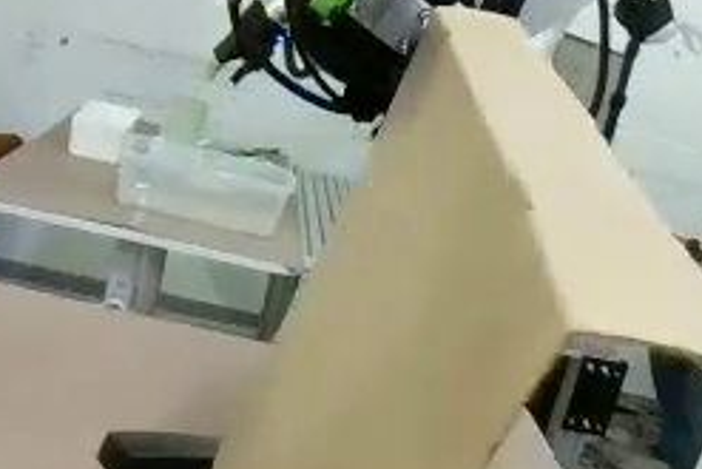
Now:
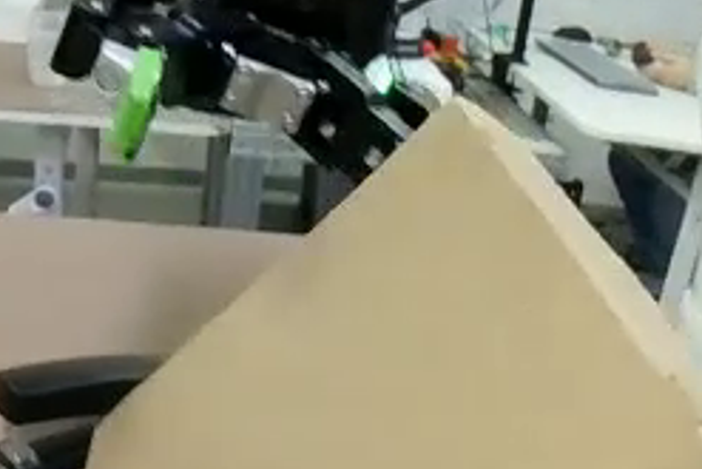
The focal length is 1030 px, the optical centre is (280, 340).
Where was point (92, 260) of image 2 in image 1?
[181, 360]
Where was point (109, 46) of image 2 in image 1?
moved
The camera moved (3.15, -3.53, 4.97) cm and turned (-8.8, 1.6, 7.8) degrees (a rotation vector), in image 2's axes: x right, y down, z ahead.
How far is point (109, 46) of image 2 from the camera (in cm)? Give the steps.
Same point in image 1: it moved, so can't triangulate
Depth by eye ≈ 33.8 cm
